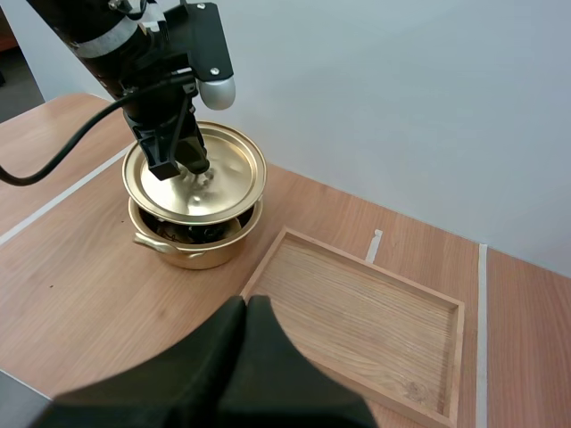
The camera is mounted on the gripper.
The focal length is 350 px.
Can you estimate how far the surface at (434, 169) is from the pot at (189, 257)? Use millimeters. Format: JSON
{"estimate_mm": 361}

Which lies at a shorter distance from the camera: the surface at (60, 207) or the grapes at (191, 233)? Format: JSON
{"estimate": "grapes at (191, 233)"}

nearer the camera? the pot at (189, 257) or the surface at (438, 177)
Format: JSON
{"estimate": "pot at (189, 257)"}

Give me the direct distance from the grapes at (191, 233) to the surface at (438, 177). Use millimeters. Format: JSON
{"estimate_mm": 357}

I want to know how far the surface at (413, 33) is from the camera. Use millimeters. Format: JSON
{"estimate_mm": 397}

